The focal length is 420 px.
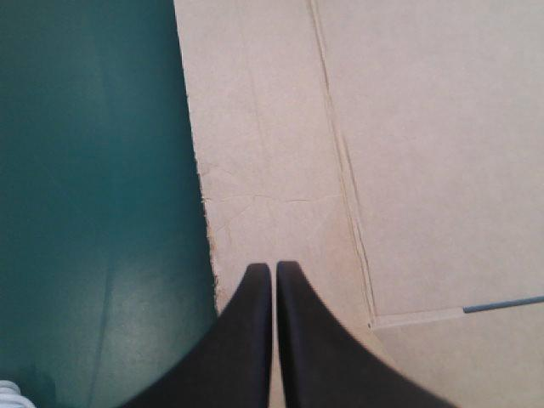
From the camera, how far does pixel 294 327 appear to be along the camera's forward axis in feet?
0.27

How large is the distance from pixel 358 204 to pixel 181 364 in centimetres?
23.5

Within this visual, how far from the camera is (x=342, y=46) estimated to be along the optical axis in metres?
0.32

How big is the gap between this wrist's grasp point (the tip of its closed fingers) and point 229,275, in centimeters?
16.6

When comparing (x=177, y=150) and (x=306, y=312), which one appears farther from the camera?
(x=177, y=150)

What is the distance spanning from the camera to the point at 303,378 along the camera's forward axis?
6.5 centimetres

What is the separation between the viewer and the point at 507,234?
27.7 cm

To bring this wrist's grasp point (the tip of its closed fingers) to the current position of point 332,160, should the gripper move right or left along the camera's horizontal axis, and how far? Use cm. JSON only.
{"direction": "right", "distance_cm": 4.4}

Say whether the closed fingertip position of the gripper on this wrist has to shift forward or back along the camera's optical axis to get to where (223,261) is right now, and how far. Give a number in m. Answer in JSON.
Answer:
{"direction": "forward", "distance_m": 0.163}

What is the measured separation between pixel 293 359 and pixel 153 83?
0.962ft

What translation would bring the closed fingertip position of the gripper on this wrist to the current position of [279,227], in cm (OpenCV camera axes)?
(0.5, -0.1, 17.2)

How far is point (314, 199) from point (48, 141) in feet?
0.69

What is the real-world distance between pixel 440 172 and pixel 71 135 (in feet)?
0.90

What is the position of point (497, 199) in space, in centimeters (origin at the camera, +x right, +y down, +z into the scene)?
(15.2, 1.1, 28.2)

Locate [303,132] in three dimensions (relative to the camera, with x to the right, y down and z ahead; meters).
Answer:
(0.025, -0.037, 0.304)

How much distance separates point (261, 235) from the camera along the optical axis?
0.29 meters

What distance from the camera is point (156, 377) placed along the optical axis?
0.29 meters

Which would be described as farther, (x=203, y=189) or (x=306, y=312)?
(x=203, y=189)

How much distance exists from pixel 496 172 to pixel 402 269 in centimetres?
9.1

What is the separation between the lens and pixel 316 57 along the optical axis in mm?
313

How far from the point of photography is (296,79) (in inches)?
12.25

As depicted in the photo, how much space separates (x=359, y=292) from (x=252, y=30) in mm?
207

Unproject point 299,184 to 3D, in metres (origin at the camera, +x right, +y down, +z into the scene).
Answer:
(0.022, 0.001, 0.297)

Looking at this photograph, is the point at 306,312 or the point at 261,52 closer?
the point at 306,312

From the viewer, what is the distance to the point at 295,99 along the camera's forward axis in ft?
1.01
